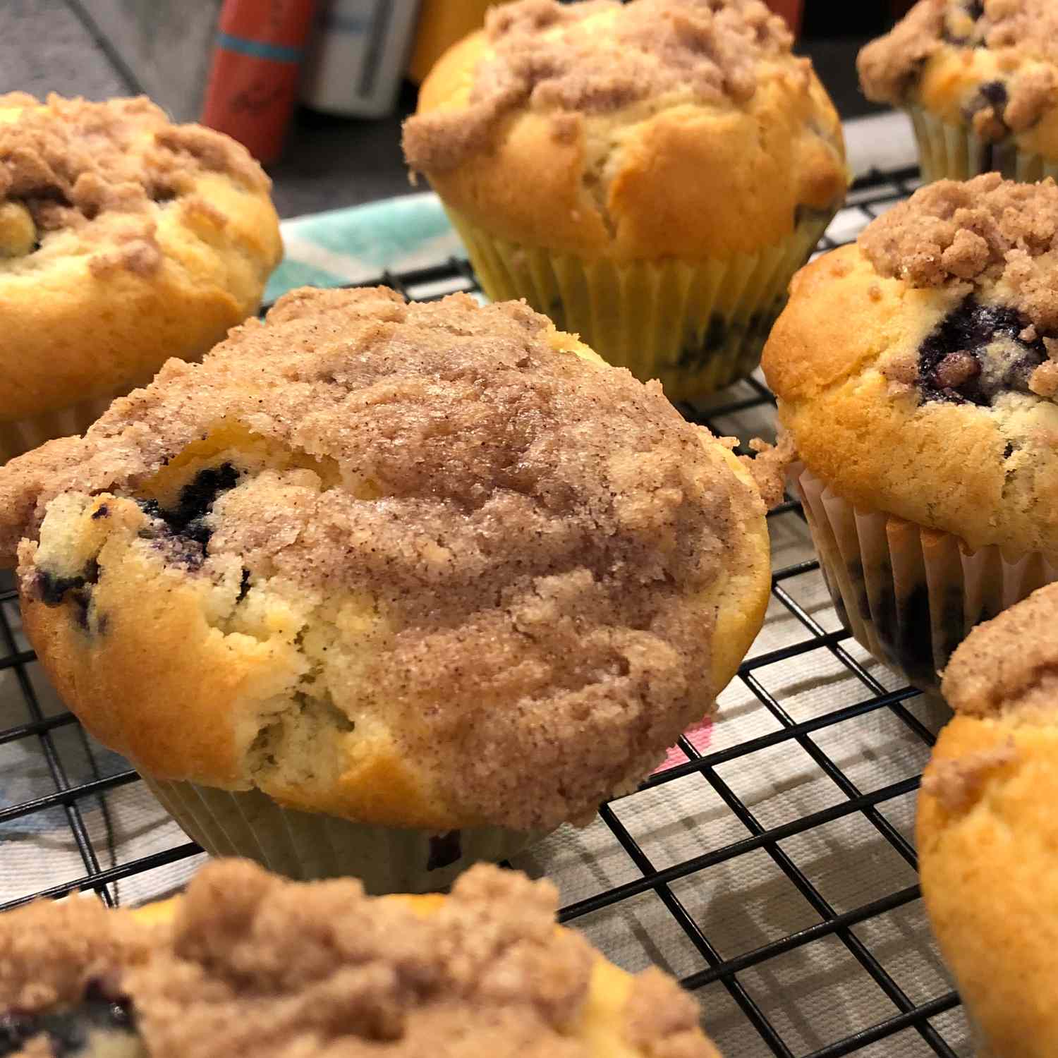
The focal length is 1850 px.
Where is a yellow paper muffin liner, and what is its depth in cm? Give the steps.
Location: (331, 839)
Edges: (147, 785), (537, 839)
Apparent span = √((537 - 147)² + (839 - 785)²) = 394 px
Physical span ≈ 4.8 cm
Distance = focal length · physical span / apparent span = 1850 · 4.8 / 394 = 22.5 cm
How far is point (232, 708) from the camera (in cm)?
20.8
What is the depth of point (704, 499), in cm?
22.7
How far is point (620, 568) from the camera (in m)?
0.217
